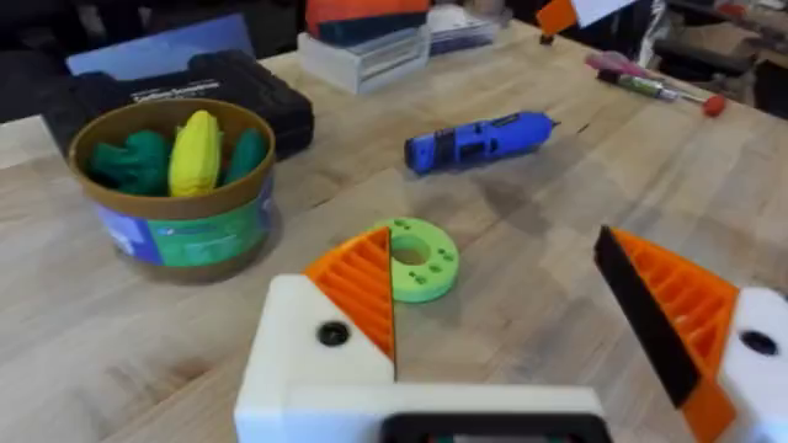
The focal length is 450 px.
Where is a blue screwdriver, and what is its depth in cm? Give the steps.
Location: (485, 140)
Edge pixels: (477, 122), (485, 161)
Span in the image = √((485 - 477)² + (161 - 122)²) = 40 px
True span ≈ 4.5 cm
Distance from the camera = focal length · true span / span in the image = 450 · 4.5 / 40 = 50.6 cm
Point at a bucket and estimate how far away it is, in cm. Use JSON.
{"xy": [192, 238], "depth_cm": 31.2}
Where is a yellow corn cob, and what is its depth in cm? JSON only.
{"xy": [195, 160], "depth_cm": 32.6}
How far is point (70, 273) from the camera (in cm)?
34.9
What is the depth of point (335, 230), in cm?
41.9
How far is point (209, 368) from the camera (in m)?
0.31
